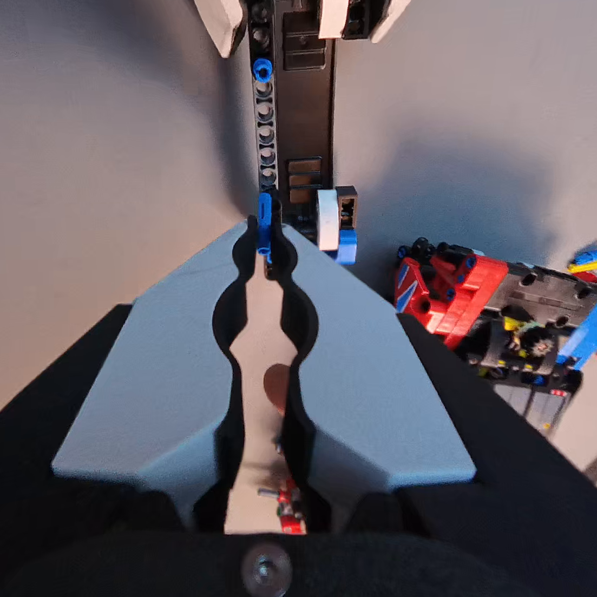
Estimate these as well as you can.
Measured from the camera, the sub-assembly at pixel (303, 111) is 6.3 inches away.
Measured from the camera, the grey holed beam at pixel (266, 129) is 5.9 inches away.
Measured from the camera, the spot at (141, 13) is 5.5 inches away.
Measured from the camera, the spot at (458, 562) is 2.2 inches away.
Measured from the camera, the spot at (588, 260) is 9.9 inches away.
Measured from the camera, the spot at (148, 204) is 7.0 inches away.
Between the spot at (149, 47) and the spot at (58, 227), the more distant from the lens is the spot at (58, 227).
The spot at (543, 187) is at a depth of 8.7 inches.
